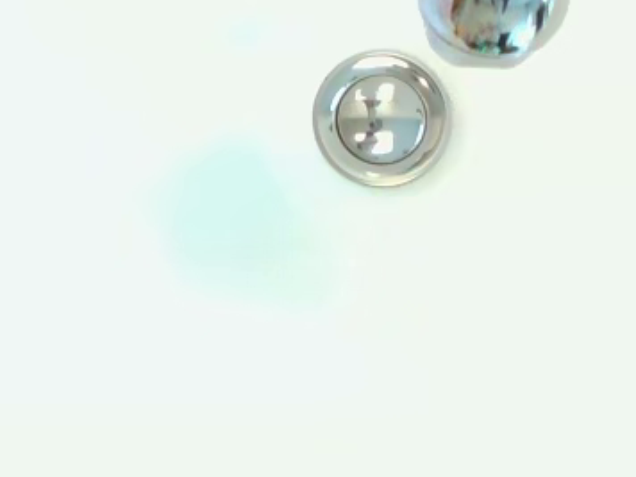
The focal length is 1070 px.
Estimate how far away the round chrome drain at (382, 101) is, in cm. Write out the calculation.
Real span ≈ 6.2 cm
Opposite edges: (382, 52), (382, 186)
Span in the image = 186 − 52 = 134 px
Depth = focal length × real span / span in the image = 1070 × 6.2 / 134 = 49.5 cm
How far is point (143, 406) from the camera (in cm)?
48.1
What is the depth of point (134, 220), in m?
0.49
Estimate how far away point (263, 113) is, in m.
0.49
